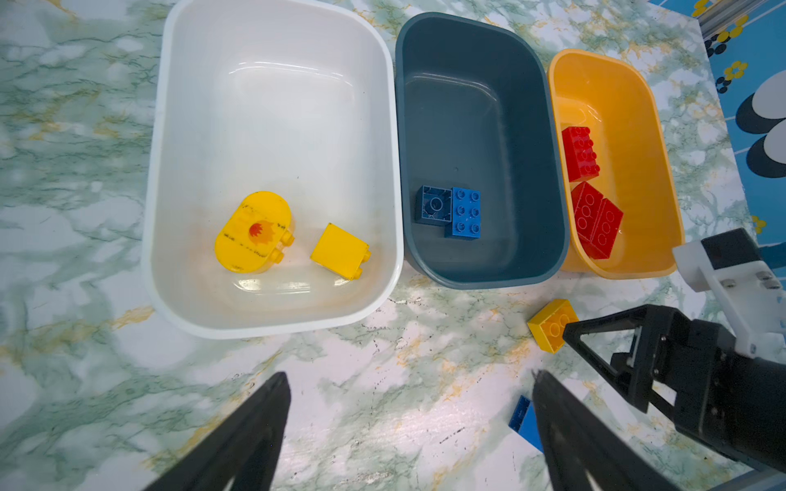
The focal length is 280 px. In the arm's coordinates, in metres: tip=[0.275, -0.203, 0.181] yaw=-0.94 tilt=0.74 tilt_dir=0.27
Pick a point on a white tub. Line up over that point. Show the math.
White tub: pixel (276, 103)
Spot straight below the gripper: (348, 330)
Gap right in the image ≈ -0.077 m
Gap up in the image ≈ 0.200 m
Image right, in the arm's axes = (cos(yaw), sin(yaw)) = (cos(-0.94), sin(-0.94)) = (0.590, -0.808)
Image up, in the arm's axes = (-sin(yaw), cos(yaw)) = (0.808, 0.590)
Move = gap right × image right + gap up × image up = -0.077 × (0.590, -0.808) + 0.200 × (0.808, 0.590) = (0.116, 0.180) m
Target = tip + move = (0.275, -0.203) + (0.116, 0.180) = (0.391, -0.023) m
Length of the move = √(0.116² + 0.180²) = 0.214 m
Already lined up (within 0.02 m)? 0.214 ≥ 0.02, so no
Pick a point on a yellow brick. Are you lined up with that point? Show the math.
Yellow brick: pixel (547, 324)
Spot straight below the gripper: (348, 330)
Gap right in the image ≈ 0.203 m
Gap up in the image ≈ -0.001 m
Image right, in the arm's axes = (cos(yaw), sin(yaw)) = (cos(-0.94), sin(-0.94)) = (0.590, -0.808)
Image up, in the arm's axes = (-sin(yaw), cos(yaw)) = (0.808, 0.590)
Move = gap right × image right + gap up × image up = 0.203 × (0.590, -0.808) + (-0.001) × (0.808, 0.590) = (0.119, -0.165) m
Target = tip + move = (0.275, -0.203) + (0.119, -0.165) = (0.394, -0.368) m
Length of the move = √(0.119² + (-0.165)²) = 0.203 m
Lined up (within 0.02 m)? 0.203 ≥ 0.02, so no
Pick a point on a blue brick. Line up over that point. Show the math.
Blue brick: pixel (465, 227)
Spot straight below the gripper: (348, 330)
Gap right in the image ≈ 0.110 m
Gap up in the image ≈ 0.091 m
Image right, in the arm's axes = (cos(yaw), sin(yaw)) = (cos(-0.94), sin(-0.94)) = (0.590, -0.808)
Image up, in the arm's axes = (-sin(yaw), cos(yaw)) = (0.808, 0.590)
Move = gap right × image right + gap up × image up = 0.110 × (0.590, -0.808) + 0.091 × (0.808, 0.590) = (0.138, -0.035) m
Target = tip + move = (0.275, -0.203) + (0.138, -0.035) = (0.413, -0.238) m
Length of the move = √(0.138² + (-0.035)²) = 0.142 m
Already lined up (within 0.02 m)? 0.142 ≥ 0.02, so no
